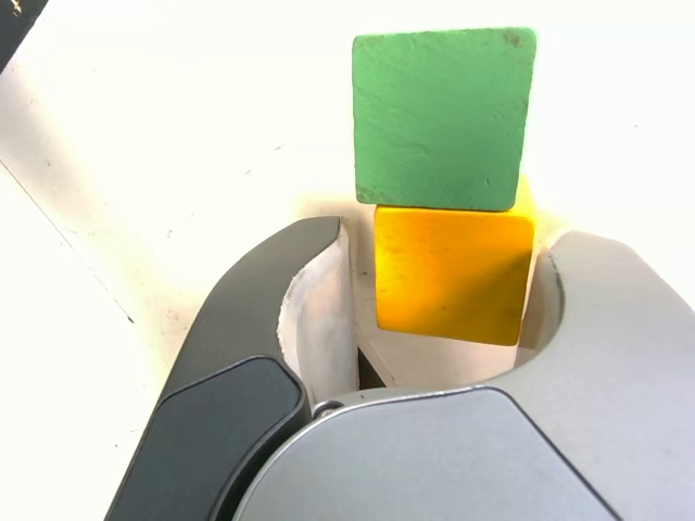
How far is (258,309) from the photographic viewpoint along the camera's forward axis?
0.277 feet

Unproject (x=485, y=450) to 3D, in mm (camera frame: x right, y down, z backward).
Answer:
(18, 24, -53)

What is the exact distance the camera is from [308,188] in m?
0.159

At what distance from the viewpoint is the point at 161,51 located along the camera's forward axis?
0.499 ft

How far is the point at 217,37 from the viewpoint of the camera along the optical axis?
0.471 feet

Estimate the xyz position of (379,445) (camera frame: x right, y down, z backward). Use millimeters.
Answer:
(5, 24, -55)

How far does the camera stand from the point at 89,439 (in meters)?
0.295

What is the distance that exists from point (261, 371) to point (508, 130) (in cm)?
7.4

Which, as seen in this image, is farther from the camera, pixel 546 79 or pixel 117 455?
pixel 117 455

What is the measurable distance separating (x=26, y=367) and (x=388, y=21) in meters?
0.305

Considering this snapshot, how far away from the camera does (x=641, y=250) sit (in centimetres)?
13.4

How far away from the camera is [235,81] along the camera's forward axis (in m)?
0.149

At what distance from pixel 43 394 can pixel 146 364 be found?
11.0 centimetres

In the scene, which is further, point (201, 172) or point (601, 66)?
point (201, 172)

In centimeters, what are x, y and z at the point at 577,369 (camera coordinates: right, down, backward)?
(3.5, 1.6, -6.2)

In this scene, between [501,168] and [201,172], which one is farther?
[201,172]

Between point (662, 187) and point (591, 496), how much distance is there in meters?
0.113

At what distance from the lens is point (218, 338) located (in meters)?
0.080

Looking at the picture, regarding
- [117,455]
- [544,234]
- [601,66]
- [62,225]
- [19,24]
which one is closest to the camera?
[601,66]

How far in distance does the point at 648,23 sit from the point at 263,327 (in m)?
0.124

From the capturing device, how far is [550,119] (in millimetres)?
125

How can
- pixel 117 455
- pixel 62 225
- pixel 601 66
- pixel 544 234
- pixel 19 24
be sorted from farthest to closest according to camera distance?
pixel 117 455 → pixel 62 225 → pixel 19 24 → pixel 544 234 → pixel 601 66
